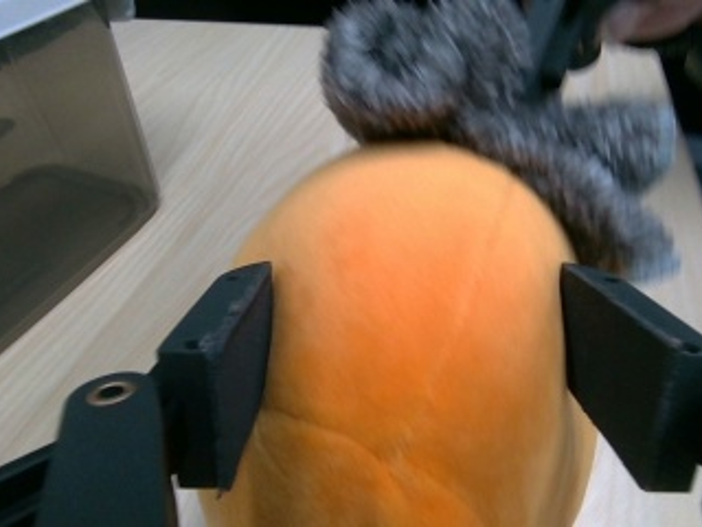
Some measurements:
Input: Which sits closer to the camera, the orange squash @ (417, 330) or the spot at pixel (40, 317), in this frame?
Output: The orange squash @ (417, 330)
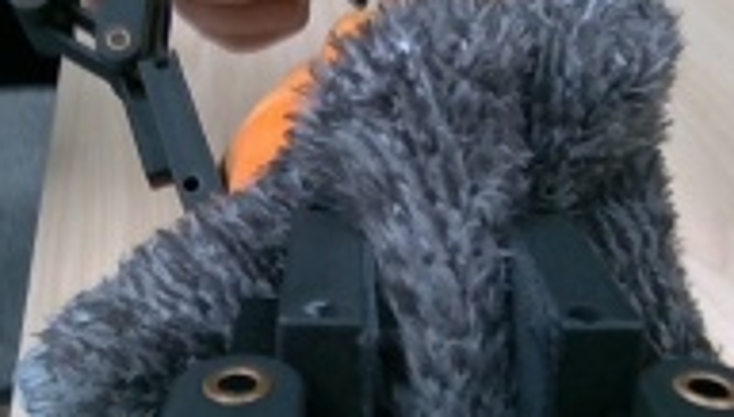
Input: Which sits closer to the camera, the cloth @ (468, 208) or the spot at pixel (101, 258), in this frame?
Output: The cloth @ (468, 208)
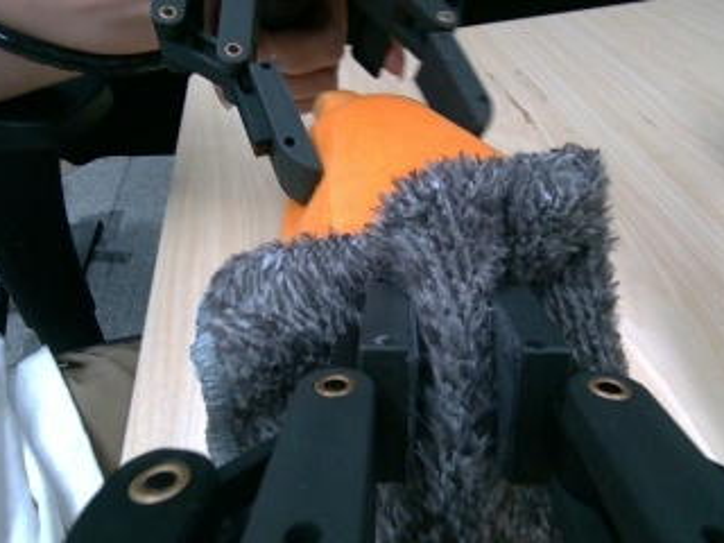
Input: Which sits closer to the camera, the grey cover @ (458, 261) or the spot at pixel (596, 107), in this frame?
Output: The grey cover @ (458, 261)
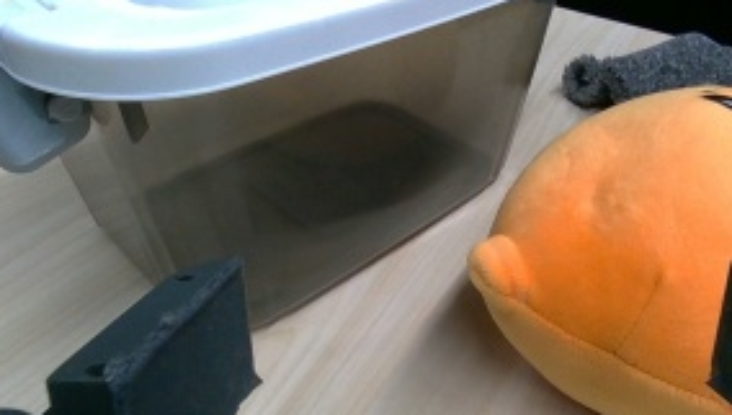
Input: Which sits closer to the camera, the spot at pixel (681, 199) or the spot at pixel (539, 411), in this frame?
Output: The spot at pixel (681, 199)
